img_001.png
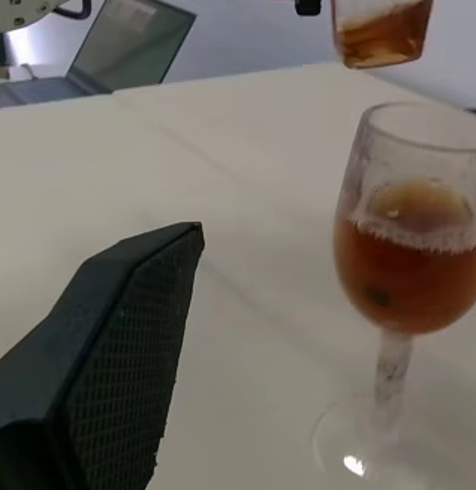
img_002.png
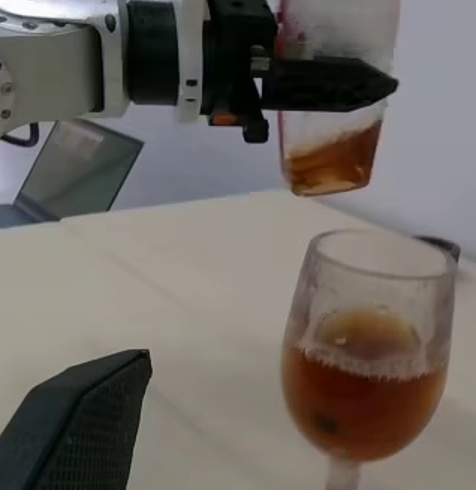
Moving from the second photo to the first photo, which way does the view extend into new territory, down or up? down
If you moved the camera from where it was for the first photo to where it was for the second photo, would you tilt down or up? up
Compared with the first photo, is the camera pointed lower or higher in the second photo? higher
